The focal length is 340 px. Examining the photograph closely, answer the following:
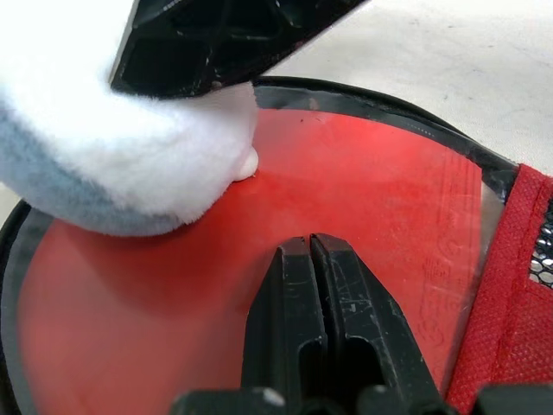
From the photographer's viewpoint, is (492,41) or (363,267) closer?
(363,267)

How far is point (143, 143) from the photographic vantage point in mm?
73

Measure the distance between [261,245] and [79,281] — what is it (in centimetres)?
5.4

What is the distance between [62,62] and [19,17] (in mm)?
12

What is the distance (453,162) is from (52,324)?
136 millimetres

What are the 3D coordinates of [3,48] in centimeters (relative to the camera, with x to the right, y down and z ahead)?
(-5.4, -3.2, 6.6)

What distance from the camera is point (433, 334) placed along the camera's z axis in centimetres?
8.6

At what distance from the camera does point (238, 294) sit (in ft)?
0.31

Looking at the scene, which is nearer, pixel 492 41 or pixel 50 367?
pixel 50 367

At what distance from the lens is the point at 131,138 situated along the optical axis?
0.235ft

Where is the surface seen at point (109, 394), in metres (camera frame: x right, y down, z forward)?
(-0.041, 0.045, 0.082)

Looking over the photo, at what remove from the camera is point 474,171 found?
0.12 m

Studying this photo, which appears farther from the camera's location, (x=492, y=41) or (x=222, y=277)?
(x=492, y=41)

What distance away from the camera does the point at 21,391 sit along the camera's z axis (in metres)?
0.08

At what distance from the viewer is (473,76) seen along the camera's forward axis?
0.606ft

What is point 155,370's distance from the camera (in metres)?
0.08

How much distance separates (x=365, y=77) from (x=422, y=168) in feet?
0.29

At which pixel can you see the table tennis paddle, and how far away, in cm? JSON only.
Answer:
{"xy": [346, 225], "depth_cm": 10.8}
